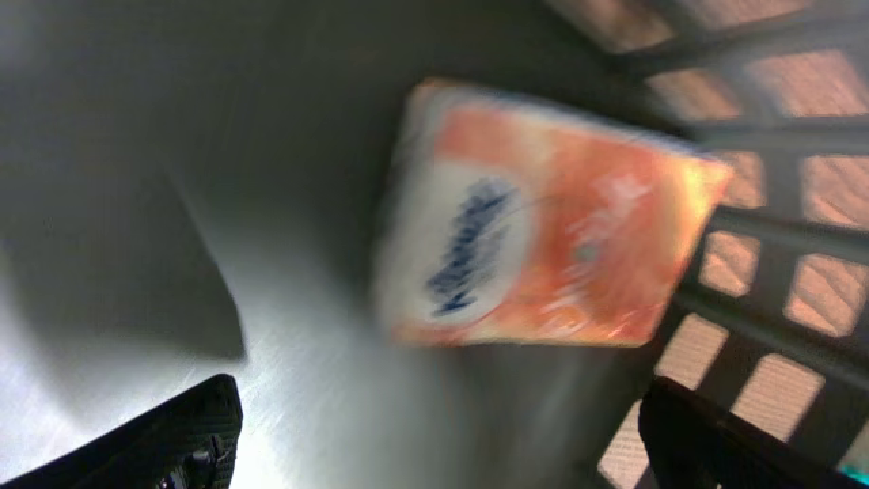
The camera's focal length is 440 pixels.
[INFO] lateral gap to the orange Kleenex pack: Right by 2.6 cm
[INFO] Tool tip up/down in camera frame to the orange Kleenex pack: Up
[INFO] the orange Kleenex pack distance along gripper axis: 1.9 cm
